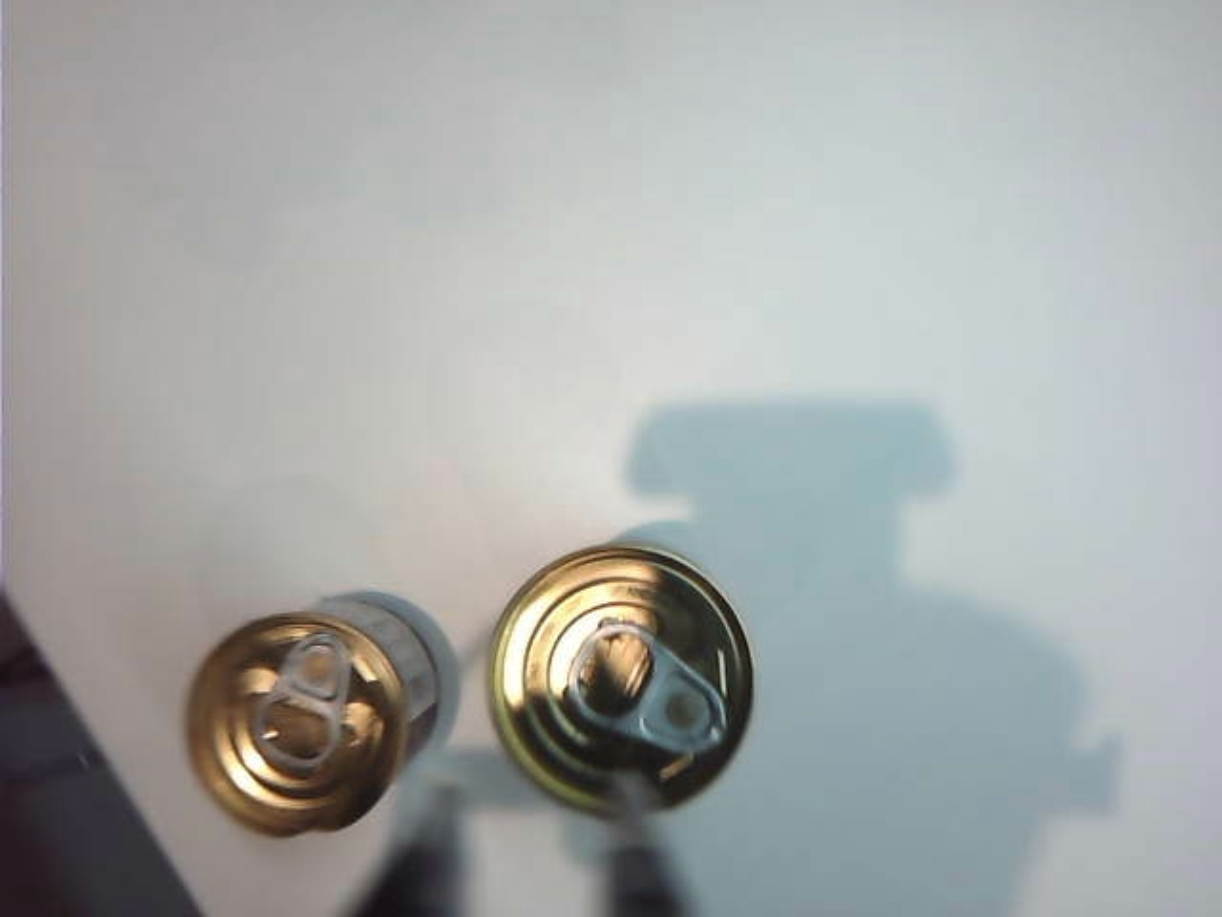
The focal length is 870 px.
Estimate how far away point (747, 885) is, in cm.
7.9
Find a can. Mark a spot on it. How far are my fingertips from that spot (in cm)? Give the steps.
Where the fingertips would meet: pixel (540, 794), depth ≈ 9.6 cm
Can: pixel (621, 654), depth ≈ 17.0 cm
Ahead = object depth - fingertip depth = 17.0 - 9.6 = 7.4 cm
Right of the fingertips ≈ 0.9 cm
Down from the fingertips ≈ 0.2 cm
Total distance = √(ahead² + right² + down²) = √(7.4² + 0.9² + 0.2²) = 7.5 cm
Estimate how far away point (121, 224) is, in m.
0.248
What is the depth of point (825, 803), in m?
0.236
